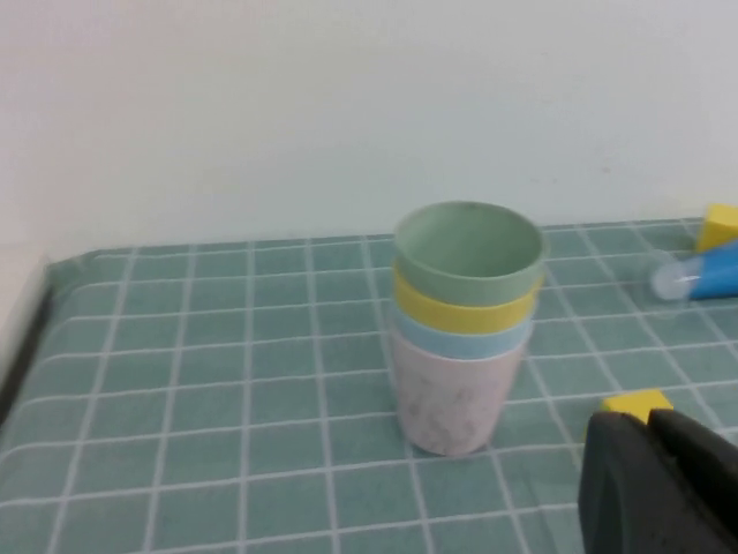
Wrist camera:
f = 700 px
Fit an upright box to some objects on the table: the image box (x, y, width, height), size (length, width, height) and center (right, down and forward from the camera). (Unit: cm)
pink cup: [391, 329, 136, 127], [7.0, 2.1, 8.4], [4.7, 7.8, 40.1] cm

